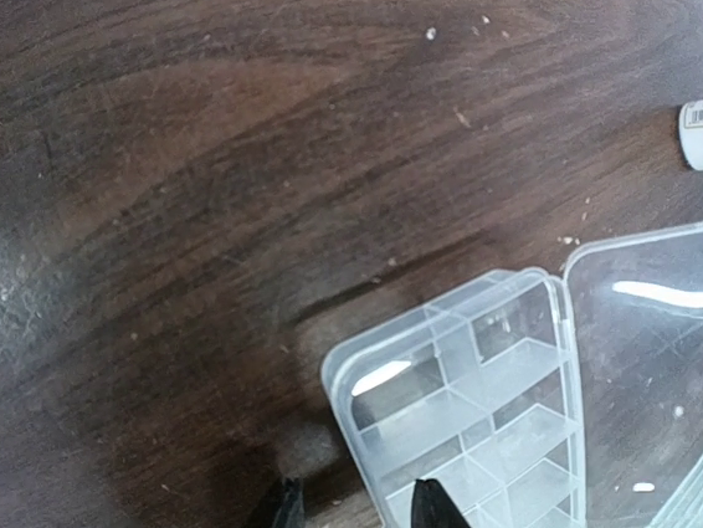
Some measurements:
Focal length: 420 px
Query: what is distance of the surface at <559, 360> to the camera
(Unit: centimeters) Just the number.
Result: 11.5
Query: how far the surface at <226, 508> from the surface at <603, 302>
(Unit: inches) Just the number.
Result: 5.3
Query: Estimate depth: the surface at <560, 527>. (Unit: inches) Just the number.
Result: 5.0
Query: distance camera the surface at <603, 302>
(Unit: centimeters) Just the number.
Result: 12.9
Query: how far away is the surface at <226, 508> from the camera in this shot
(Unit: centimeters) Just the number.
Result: 9.0
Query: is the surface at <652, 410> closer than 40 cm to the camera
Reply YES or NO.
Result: YES.
